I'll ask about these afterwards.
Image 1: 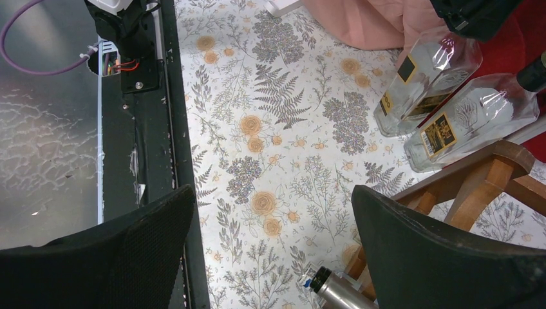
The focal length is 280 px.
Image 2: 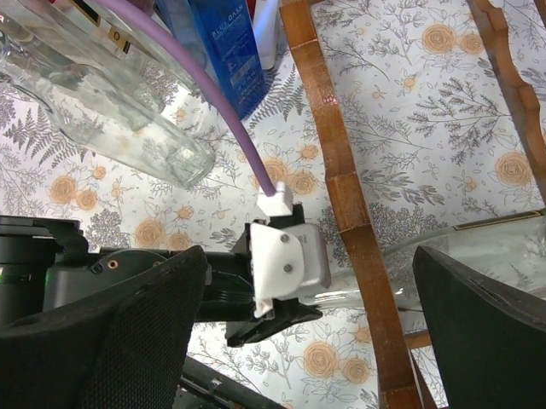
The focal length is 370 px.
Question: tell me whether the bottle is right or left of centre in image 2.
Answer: left

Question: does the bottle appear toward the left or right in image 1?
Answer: right

